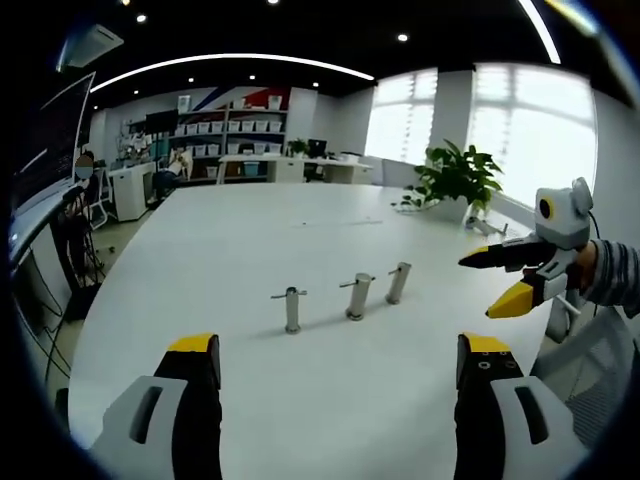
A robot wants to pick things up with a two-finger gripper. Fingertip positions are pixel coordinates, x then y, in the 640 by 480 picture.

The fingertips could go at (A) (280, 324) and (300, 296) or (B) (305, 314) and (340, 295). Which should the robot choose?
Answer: A

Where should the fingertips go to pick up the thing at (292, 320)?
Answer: [[273, 307], [310, 316]]

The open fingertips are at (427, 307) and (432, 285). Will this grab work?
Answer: No

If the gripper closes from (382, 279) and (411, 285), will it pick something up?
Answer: Yes

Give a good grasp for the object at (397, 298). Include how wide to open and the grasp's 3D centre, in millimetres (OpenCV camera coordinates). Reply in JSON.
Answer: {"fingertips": [[381, 281], [411, 282]], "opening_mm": 50, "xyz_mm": [95, 54, 304]}

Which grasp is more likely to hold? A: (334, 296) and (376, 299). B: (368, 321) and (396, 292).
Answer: A

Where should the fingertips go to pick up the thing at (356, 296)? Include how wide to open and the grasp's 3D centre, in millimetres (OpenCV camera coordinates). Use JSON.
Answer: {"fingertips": [[325, 291], [385, 302]], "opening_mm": 80, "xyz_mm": [28, 66, 264]}

